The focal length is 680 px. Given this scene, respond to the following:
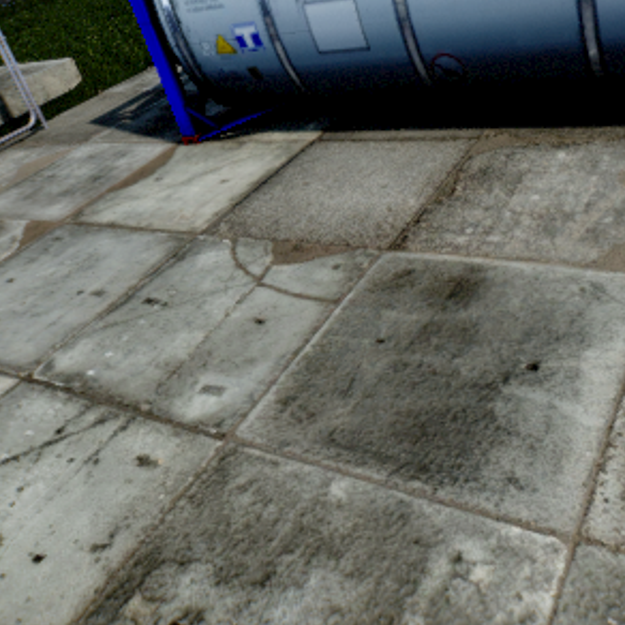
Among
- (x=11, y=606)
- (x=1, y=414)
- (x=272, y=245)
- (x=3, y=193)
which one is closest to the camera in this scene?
(x=11, y=606)

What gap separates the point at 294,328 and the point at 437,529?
193 cm

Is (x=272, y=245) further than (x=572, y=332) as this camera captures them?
Yes

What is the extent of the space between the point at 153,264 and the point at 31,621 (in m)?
3.28

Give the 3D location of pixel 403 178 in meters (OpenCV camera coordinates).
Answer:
(0.85, -1.25, 6.16)

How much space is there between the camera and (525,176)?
5.57m

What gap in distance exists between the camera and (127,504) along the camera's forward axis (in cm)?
384

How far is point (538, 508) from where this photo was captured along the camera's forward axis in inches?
121

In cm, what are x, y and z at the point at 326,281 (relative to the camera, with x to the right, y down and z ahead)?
(12, -25, 510)

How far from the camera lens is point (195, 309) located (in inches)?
208

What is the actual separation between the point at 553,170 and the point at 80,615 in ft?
15.0

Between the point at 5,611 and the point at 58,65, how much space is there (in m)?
11.7

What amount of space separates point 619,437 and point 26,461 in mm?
3404

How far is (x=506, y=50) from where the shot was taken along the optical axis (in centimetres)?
577

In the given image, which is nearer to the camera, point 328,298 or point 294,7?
point 328,298

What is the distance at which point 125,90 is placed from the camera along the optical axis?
11.9 meters

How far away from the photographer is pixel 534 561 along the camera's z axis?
288 centimetres

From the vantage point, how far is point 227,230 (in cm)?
627

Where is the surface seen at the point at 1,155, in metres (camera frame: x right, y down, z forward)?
(-4.63, -2.41, 10.48)

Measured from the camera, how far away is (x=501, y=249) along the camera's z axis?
480 centimetres

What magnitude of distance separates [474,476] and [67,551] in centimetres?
210

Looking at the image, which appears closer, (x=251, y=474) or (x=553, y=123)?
(x=251, y=474)

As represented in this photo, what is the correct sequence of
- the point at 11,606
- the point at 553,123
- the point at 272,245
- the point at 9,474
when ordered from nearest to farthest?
the point at 11,606 < the point at 9,474 < the point at 272,245 < the point at 553,123
